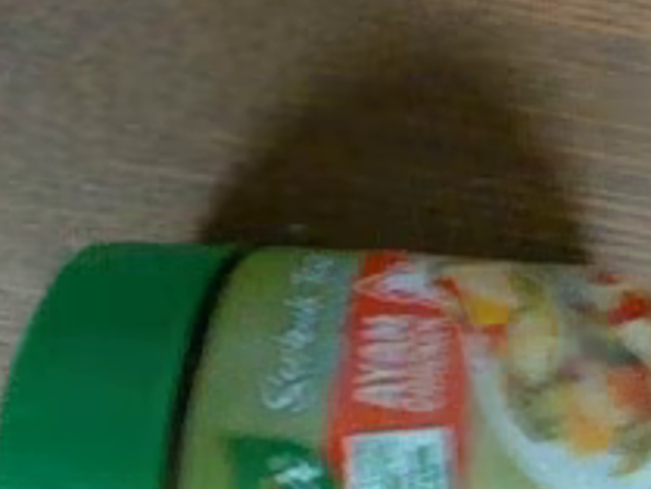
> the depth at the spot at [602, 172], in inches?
~6.5 in
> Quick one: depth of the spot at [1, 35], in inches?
~6.8 in
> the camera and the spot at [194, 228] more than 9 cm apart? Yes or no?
yes
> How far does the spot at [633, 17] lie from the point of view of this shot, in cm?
~15.7 cm
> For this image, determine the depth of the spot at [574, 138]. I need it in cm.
~16.4 cm
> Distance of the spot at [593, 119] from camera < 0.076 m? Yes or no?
no
